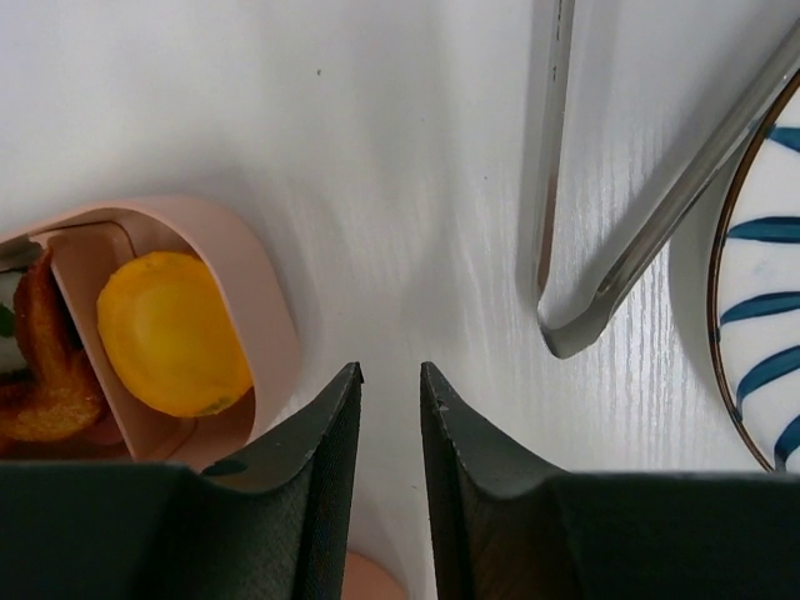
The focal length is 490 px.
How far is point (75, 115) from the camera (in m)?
0.19
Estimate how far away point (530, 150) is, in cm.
16.3
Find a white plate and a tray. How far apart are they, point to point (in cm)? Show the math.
White plate: at (763, 288), depth ≈ 15.1 cm
Tray: at (269, 314), depth ≈ 17.9 cm
Offset across the image ≈ 16.2 cm
Depth offset = 17.9 − 15.1 = 2.8 cm
Total distance = √(offset across the image² + depth offset²) = √(16.2² + 2.8²) = 16.4 cm
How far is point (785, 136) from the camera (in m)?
0.14
